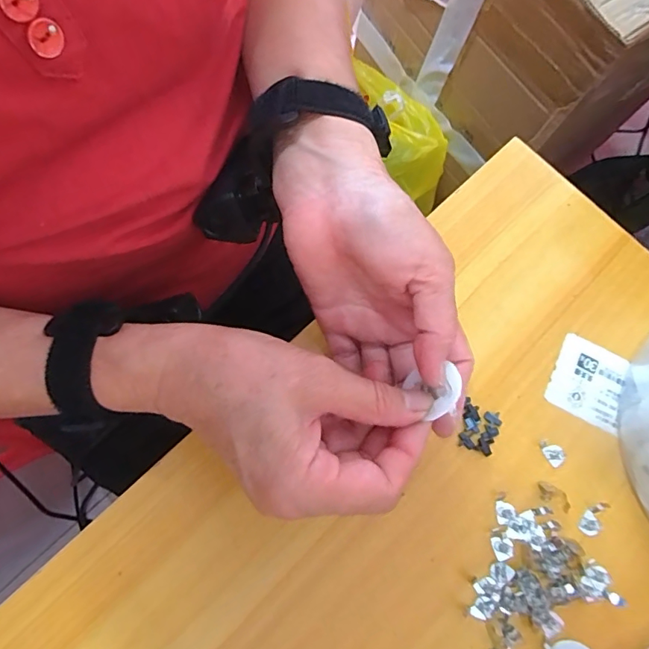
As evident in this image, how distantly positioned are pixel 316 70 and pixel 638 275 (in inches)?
10.18

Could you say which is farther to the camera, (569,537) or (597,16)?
(597,16)

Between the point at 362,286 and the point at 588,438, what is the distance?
0.174 m

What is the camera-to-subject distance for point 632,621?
0.271 metres

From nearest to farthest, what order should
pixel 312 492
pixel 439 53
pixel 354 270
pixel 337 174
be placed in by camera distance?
pixel 312 492, pixel 337 174, pixel 354 270, pixel 439 53

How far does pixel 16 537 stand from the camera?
714 mm

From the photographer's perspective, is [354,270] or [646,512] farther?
[646,512]

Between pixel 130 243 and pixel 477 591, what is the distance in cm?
27.2

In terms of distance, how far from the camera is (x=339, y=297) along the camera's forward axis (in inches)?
9.96

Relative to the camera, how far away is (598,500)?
28.2 cm

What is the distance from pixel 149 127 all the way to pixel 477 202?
8.82 inches

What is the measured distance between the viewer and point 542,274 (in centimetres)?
32.2

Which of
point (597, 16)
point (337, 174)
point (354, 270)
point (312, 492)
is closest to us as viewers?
point (312, 492)

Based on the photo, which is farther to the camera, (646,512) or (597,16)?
(597,16)

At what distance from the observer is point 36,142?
19.3cm

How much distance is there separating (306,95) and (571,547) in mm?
286

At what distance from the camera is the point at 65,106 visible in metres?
0.190

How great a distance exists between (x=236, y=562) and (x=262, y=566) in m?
0.014

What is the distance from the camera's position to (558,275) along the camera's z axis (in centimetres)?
32.2

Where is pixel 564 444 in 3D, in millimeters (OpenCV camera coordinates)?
(146, 73, 293)

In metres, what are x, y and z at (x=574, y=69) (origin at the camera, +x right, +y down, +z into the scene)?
(0.243, -0.250, 0.461)

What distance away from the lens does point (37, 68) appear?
0.560ft

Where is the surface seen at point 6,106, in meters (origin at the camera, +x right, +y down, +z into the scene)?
(-0.123, -0.085, 0.174)
